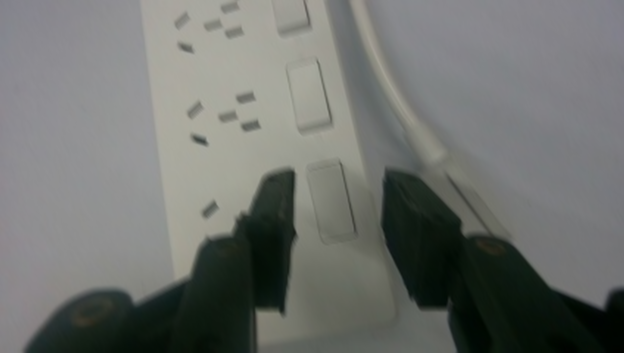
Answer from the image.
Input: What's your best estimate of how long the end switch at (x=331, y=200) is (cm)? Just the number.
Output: 3.0
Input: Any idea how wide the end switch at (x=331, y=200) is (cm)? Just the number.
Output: 1.4
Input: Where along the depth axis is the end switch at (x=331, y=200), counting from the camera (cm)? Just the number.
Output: 12.4
